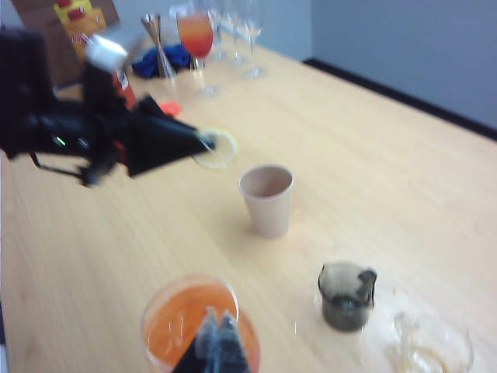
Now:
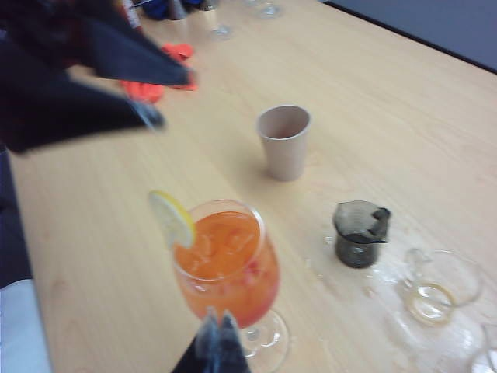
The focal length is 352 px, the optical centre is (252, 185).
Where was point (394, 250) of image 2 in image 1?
[382, 312]
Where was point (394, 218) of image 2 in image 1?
[380, 279]
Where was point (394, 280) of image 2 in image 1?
[384, 346]
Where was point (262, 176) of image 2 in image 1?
[248, 233]
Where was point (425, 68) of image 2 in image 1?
[403, 126]
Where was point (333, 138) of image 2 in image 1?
[317, 194]
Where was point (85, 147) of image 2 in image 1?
[69, 204]
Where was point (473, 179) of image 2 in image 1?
[457, 235]
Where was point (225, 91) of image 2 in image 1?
hidden
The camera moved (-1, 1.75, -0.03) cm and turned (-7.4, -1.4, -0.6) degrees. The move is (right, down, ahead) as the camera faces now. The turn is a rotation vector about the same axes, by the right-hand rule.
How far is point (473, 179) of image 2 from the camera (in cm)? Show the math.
Match in image 1: (457, 235)
Lens distortion: small
Without the rotation = (457, 235) rotated by (7.4, 1.4, 0.6) degrees = (466, 192)
Shift in y = 192 - 179 = 13 px
Pixels from centre = 192 - 185 = 7 px
Depth = (focal length * move down - pixels from centre * move ahead) / shift = (352 * 1.75 - 7 * (-0.03)) / 13 = (616 - (-0.21)) / 13 = 616.21 / 13 = 47.4 cm
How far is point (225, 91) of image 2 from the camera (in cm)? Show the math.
Match in image 1: hidden, so can't triangulate
Depth by eye ≈ 71.0 cm
